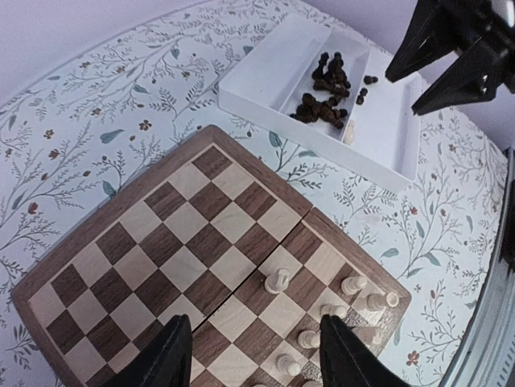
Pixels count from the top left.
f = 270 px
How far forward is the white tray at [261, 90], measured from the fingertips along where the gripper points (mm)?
The along-axis distance from the fingertips to the white tray at [261, 90] works out to 325 mm.
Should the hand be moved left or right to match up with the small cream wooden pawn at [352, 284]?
To center on the small cream wooden pawn at [352, 284], the arm must translate right.
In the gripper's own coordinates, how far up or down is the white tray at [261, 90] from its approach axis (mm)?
The up/down offset of the white tray at [261, 90] from the tool axis, in the gripper's frame, is 54 mm up.
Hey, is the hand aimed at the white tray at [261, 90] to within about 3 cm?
no
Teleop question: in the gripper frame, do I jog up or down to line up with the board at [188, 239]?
For pointing at the board at [188, 239], the required vertical shift in the gripper's own frame is down.
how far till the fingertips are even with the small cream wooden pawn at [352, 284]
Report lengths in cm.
In the gripper's forward direction, the gap from the tips to the small cream wooden pawn at [352, 284] measures 9.8 cm.
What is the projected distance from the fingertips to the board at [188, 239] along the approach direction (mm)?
In the gripper's forward direction, the gap from the tips to the board at [188, 239] measures 129 mm.
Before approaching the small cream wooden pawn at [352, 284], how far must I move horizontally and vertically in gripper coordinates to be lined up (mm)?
To line the gripper up with the small cream wooden pawn at [352, 284] in its own frame, it should move 83 mm right and 79 mm down.
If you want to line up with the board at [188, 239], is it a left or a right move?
For alignment with the board at [188, 239], the direction of travel is left.
